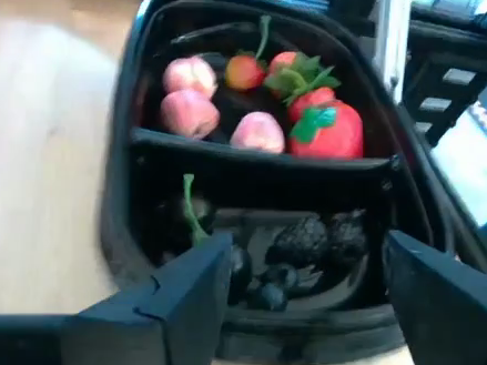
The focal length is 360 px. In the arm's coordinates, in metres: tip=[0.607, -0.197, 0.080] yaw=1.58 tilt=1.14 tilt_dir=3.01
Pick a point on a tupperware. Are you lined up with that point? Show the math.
Tupperware: at (336, 327)
Spot straight below the gripper: (252, 341)
Offset right in the picture ≈ 0.016 m
Offset up in the picture ≈ -0.013 m (as if seen from straight overhead; perspective puts the point's pixel above the landing spot)
Picture right, in the arm's axes = (cos(yaw), sin(yaw)) = (cos(1.58), sin(1.58)) = (-0.009, 1.000)
Picture up, in the arm's axes = (-sin(yaw), cos(yaw)) = (-1.000, -0.009)
Move = offset right · picture right + offset up · picture up = 0.016 · (-0.009, 1.000) + (-0.013) · (-1.000, -0.009) = (0.013, 0.016) m
Goal = tip + move = (0.607, -0.197) + (0.013, 0.016) = (0.620, -0.181) m
Length of the move = √(0.013² + 0.016²) = 0.021 m
Lined up (within 0.02 m)? 0.021 ≥ 0.02, so no
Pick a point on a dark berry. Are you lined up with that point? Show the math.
Dark berry: at (300, 245)
Spot straight below the gripper: (252, 341)
Offset right in the picture ≈ 0.017 m
Offset up in the picture ≈ 0.041 m
Picture right, in the arm's axes = (cos(yaw), sin(yaw)) = (cos(1.58), sin(1.58)) = (-0.009, 1.000)
Picture up, in the arm's axes = (-sin(yaw), cos(yaw)) = (-1.000, -0.009)
Move = offset right · picture right + offset up · picture up = 0.017 · (-0.009, 1.000) + 0.041 · (-1.000, -0.009) = (-0.041, 0.017) m
Goal = tip + move = (0.607, -0.197) + (-0.041, 0.017) = (0.566, -0.180) m
Length of the move = √((-0.041)² + 0.017²) = 0.044 m
Lined up (within 0.02 m)? 0.044 ≥ 0.02, so no
